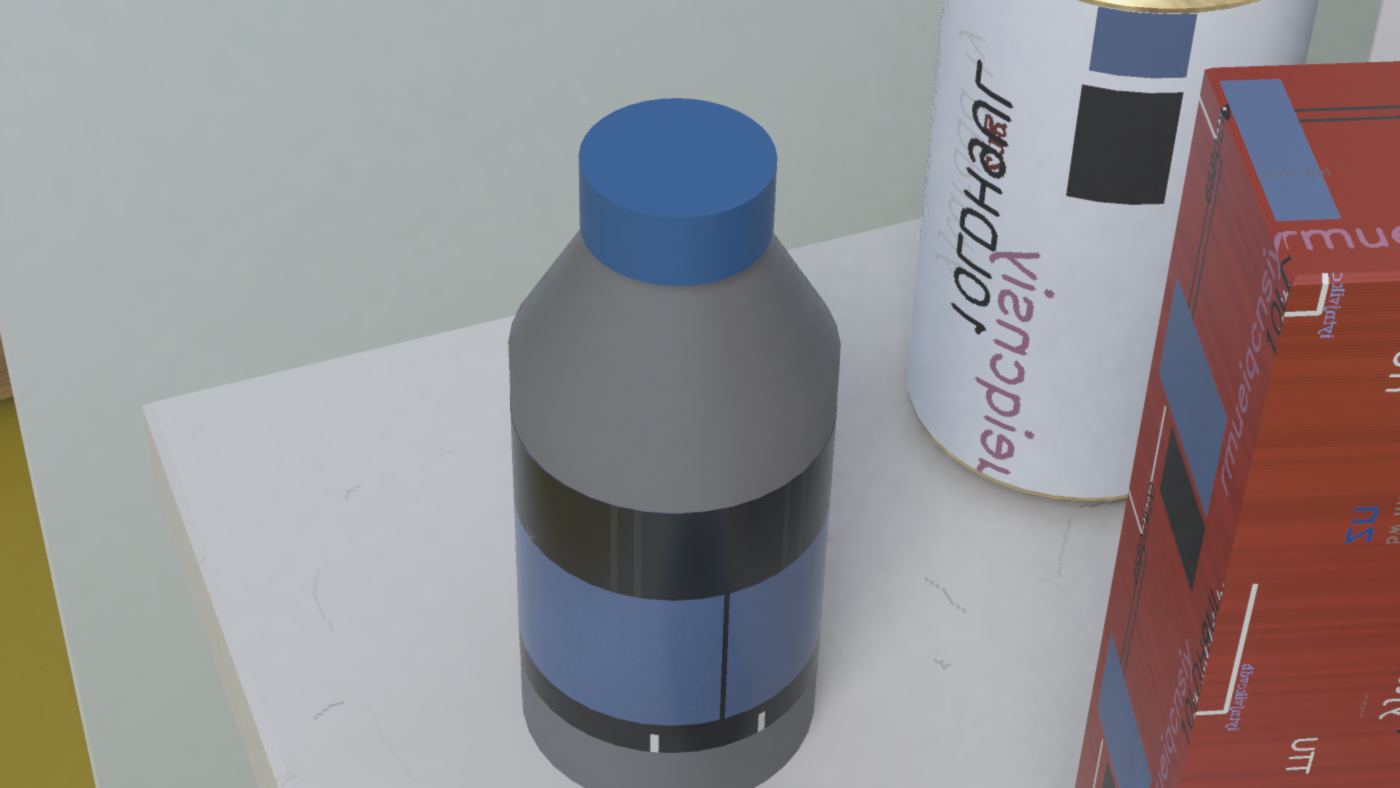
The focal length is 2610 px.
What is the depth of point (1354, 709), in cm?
32.4
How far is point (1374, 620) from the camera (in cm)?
31.3
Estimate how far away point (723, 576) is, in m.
0.42
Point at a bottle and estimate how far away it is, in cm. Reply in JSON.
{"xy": [672, 463], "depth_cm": 39.9}
